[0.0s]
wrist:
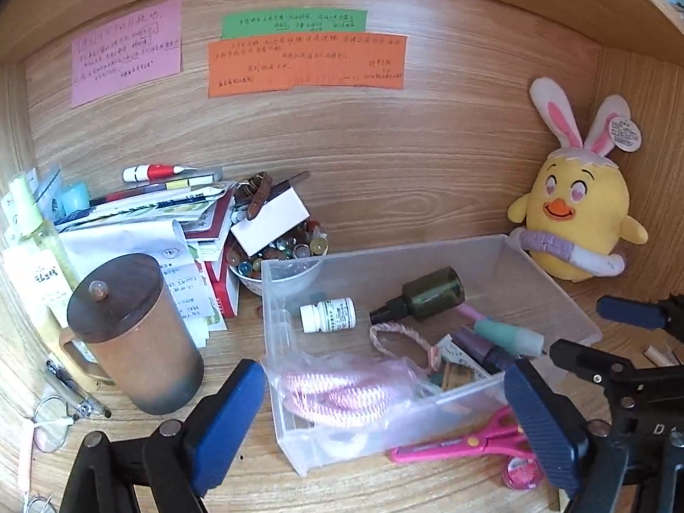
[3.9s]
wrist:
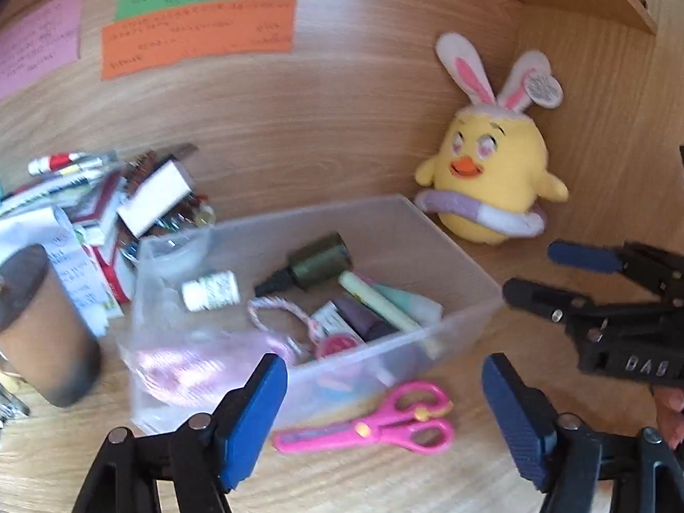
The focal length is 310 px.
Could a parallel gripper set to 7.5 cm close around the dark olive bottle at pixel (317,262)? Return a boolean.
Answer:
true
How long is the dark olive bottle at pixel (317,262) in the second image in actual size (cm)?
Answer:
Around 9.2 cm, longest side.
